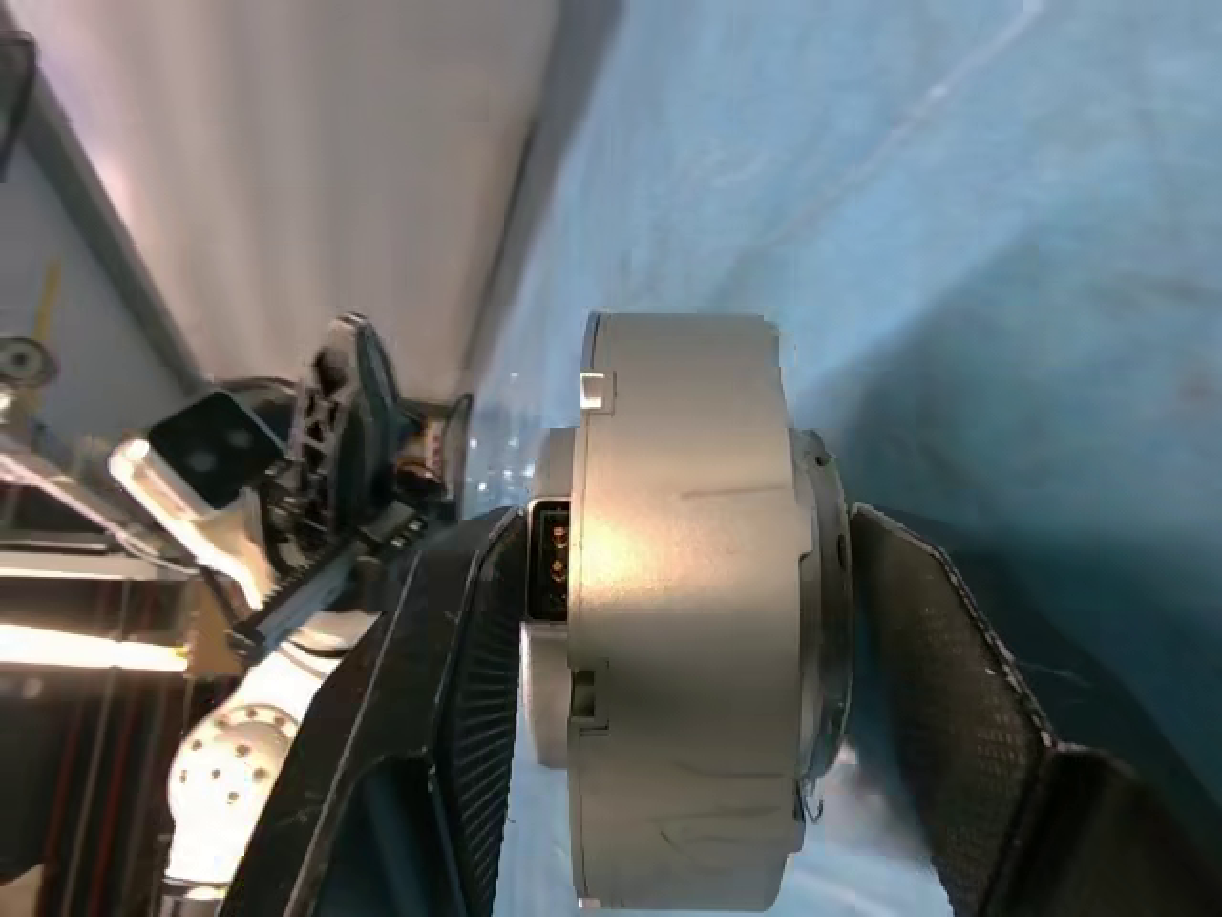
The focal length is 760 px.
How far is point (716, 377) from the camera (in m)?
0.099
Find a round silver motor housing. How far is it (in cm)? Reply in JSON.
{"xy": [690, 679], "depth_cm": 8.2}
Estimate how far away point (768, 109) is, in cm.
20.8
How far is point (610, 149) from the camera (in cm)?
40.0
